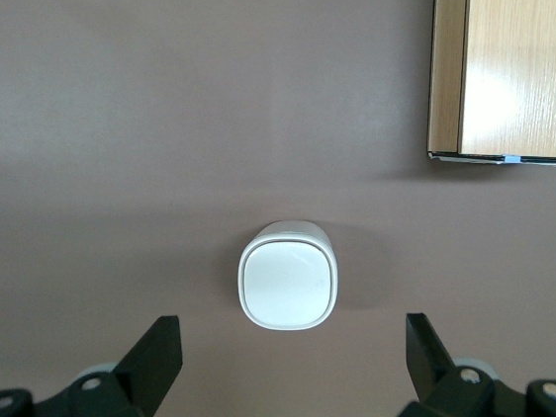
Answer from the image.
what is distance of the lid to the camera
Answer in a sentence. The distance from the camera to the lid is 51.0 cm.
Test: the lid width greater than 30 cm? no
